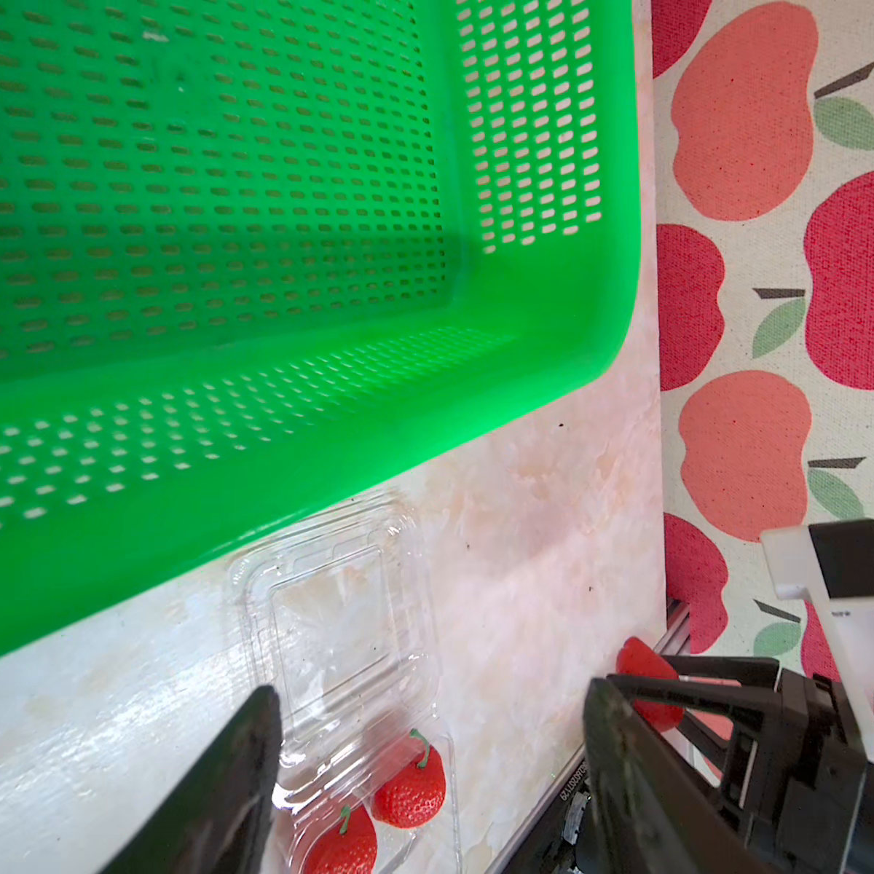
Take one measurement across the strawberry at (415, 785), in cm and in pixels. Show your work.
True size ≈ 2.8 cm
Edge pixels: (396, 774), (443, 801)
Size in the image = √((443 - 396)² + (801 - 774)²) = 54 px
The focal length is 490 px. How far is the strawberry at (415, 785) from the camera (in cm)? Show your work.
Distance from the camera = focal length × true size / size in the image = 490 × 2.8 / 54 = 25.4 cm
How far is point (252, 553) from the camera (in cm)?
21.6
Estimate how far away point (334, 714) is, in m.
0.250
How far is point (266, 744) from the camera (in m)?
0.089
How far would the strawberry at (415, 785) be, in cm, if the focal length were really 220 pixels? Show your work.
Distance from the camera = focal length × true size / size in the image = 220 × 2.8 / 54 = 11.4 cm
